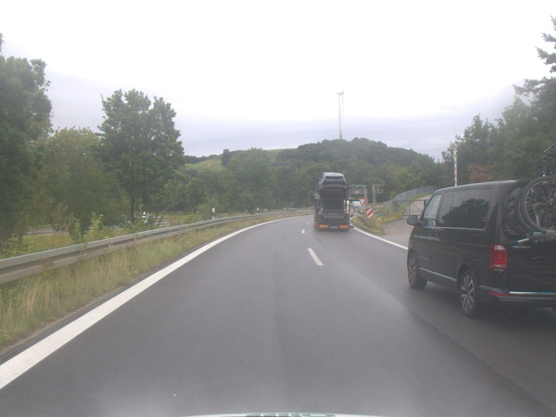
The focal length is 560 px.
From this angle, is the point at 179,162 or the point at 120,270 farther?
the point at 179,162

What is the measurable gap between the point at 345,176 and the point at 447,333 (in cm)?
2877

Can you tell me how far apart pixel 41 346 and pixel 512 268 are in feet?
17.8

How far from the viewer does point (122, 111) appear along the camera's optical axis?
36.2 m

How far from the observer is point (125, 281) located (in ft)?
34.7

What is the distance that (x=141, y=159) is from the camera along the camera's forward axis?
35395mm

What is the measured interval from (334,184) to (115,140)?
14448mm

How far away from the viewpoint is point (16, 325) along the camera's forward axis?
21.0 ft

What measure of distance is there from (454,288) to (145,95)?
102 feet

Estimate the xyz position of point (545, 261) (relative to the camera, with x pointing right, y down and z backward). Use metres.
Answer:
(3.07, 0.59, -6.55)

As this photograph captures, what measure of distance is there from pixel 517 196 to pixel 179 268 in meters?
8.92

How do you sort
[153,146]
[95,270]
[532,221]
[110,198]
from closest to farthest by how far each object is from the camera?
[532,221] < [95,270] < [153,146] < [110,198]

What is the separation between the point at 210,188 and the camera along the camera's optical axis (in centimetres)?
3279

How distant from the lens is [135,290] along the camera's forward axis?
9.98m

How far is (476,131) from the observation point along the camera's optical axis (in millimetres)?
80235

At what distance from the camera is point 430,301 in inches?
373

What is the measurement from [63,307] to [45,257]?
1.11 meters

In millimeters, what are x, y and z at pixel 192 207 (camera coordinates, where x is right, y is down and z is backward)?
(-4525, -32, -29459)

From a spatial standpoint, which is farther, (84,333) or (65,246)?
(65,246)

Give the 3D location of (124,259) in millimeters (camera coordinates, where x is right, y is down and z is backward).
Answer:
(-3412, 1071, -12379)

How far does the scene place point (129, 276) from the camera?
1115 centimetres

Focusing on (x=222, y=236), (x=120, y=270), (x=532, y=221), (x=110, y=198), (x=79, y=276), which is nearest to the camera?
(x=532, y=221)

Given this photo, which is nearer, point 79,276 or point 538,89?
point 79,276
